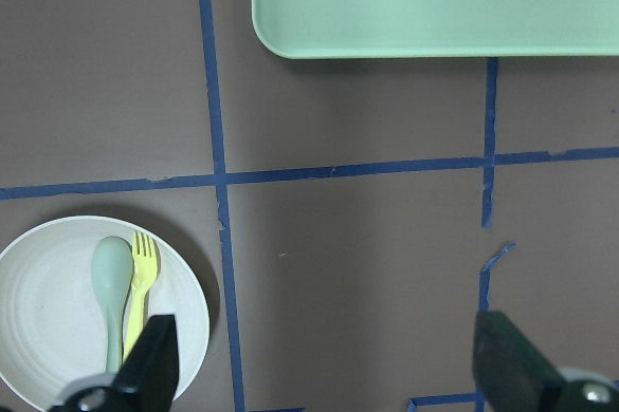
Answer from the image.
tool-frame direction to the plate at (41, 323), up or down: Down
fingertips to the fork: 307 millimetres
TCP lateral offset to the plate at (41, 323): Left by 246 millimetres
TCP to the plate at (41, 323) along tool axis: 271 millimetres
